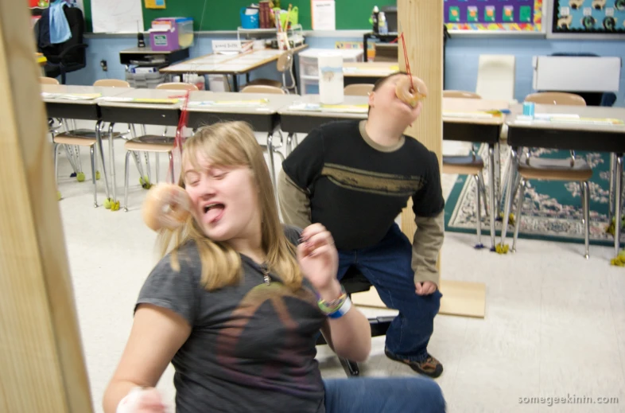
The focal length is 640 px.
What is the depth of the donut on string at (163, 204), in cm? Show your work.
Edge pixels: (142, 205), (191, 205)
True span: about 8.4 cm
Apparent span = 191 - 142 = 49 px
Distance from the camera = focal length * true span / apparent span = 640 * 8.4 / 49 = 109.7 cm
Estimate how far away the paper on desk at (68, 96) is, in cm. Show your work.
Edge pixels: (42, 95), (101, 96)
True span: about 39.0 cm
Apparent span = sqrt((101 - 42)^2 + (96 - 95)^2) = 59 px
Distance from the camera = focal length * true span / apparent span = 640 * 39.0 / 59 = 423.1 cm
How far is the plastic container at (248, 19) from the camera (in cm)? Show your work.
Edge pixels: (249, 7), (249, 29)
True span: about 24.4 cm
Apparent span = 29 - 7 = 22 px
Distance from the camera = focal length * true span / apparent span = 640 * 24.4 / 22 = 709.8 cm
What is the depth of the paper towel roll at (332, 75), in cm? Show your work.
Edge pixels: (330, 52), (331, 104)
True span: about 30.4 cm
Apparent span = sqrt((331 - 330)^2 + (104 - 52)^2) = 52 px
Distance from the camera = focal length * true span / apparent span = 640 * 30.4 / 52 = 374.2 cm
